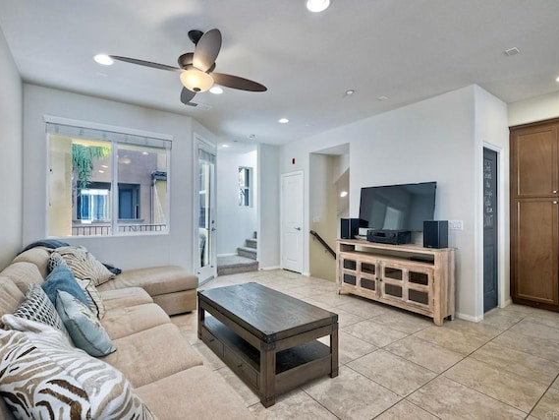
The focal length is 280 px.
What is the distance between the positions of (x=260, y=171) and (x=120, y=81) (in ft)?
11.4

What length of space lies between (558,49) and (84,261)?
5.07 m

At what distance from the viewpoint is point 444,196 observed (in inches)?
147

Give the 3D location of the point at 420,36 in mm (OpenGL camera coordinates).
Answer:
(1216, 1495, -2529)

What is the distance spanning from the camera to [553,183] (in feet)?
12.7

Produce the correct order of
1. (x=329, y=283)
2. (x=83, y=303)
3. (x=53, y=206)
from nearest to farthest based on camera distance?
1. (x=83, y=303)
2. (x=53, y=206)
3. (x=329, y=283)

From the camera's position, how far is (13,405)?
73 centimetres

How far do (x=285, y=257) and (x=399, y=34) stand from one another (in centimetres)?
473

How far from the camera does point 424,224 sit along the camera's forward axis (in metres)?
3.58

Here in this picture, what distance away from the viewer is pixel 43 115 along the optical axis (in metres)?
3.37

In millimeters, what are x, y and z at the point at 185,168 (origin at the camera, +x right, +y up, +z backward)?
(-1514, 659, -4478)

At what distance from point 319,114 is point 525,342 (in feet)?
12.0

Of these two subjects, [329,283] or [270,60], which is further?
[329,283]

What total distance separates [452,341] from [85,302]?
3.28 meters

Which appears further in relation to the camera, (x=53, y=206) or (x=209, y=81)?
(x=53, y=206)

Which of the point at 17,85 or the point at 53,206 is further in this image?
the point at 53,206

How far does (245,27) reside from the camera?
231 centimetres

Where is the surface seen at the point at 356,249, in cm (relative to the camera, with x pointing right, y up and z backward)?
(123, -64, -470)

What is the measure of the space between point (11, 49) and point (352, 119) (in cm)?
431

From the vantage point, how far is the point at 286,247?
6383mm

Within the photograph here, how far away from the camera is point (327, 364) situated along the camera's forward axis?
2196 millimetres

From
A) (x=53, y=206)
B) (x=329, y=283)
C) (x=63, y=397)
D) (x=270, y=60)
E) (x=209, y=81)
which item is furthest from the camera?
(x=329, y=283)

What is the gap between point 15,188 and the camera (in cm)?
291
